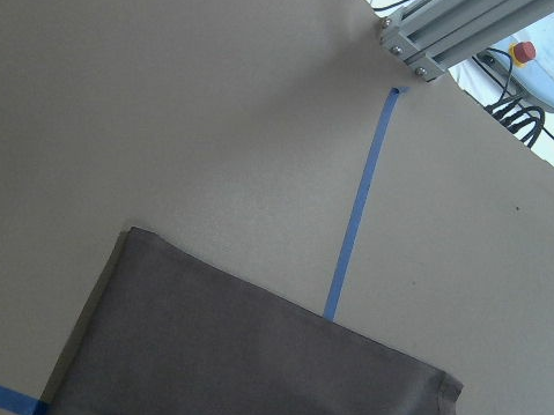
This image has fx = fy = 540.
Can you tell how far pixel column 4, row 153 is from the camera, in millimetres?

~298 millimetres

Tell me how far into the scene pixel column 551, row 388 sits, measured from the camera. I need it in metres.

~0.521 metres

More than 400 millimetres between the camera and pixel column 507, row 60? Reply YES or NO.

YES

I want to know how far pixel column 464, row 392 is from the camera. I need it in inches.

~17.9 inches

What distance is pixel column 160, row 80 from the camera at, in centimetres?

~36.4 centimetres

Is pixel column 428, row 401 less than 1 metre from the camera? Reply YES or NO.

YES

